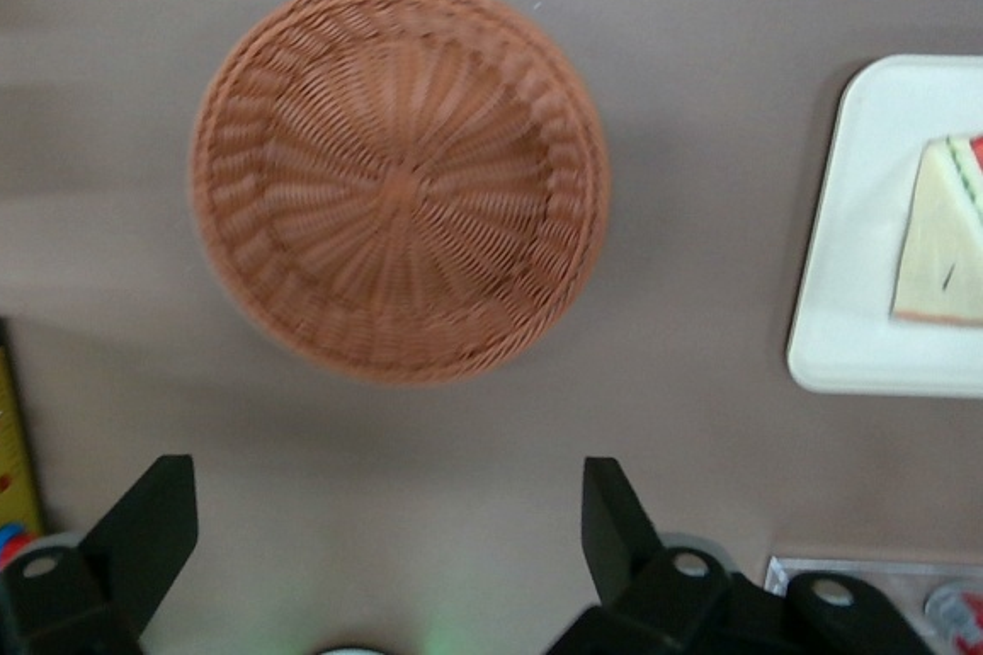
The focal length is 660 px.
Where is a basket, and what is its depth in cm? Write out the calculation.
Position in the image: (402, 179)
Opposite edges: (231, 51), (569, 304)
Size in pixels = √((569 − 231)² + (304 − 51)²) = 422 px
True size ≈ 29.2 cm
Depth = focal length × true size ÷ size in pixels = 660 × 29.2 ÷ 422 = 45.7 cm
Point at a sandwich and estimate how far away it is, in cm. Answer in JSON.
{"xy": [939, 239], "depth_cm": 50.7}
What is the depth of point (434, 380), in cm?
51.1
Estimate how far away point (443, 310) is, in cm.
53.6
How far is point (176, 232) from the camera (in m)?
0.54
